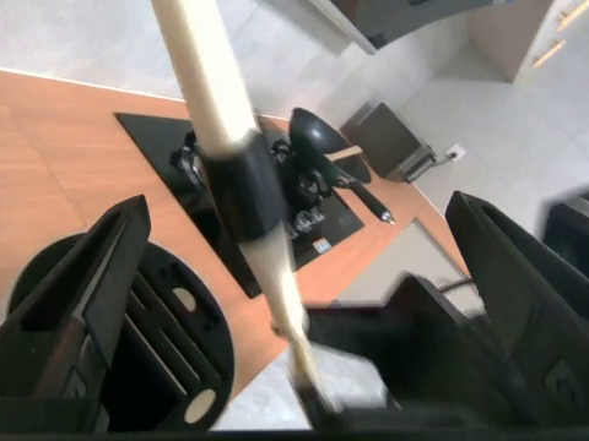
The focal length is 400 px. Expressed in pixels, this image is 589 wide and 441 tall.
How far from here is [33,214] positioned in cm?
41.6

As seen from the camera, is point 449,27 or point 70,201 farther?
point 449,27

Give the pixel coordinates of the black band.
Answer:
[242,195]

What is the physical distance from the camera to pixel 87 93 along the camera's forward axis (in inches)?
23.96

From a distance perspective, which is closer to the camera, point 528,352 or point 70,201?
point 528,352

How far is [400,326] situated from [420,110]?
5.990 ft

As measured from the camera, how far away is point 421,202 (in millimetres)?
1754

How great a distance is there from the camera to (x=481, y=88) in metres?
1.760

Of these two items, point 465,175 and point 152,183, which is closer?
point 152,183

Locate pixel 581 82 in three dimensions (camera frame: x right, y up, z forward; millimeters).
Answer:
(1116, 539, 1618)

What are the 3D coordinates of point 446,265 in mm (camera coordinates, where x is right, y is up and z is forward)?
(561, -167, 1517)

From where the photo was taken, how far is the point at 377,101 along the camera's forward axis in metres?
1.626

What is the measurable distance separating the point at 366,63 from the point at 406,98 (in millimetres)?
624

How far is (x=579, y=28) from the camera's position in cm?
160.1

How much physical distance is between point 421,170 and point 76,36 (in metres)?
1.473

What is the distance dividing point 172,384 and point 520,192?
182.6cm

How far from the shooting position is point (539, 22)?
1.156m

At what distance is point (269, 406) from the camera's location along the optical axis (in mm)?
1449
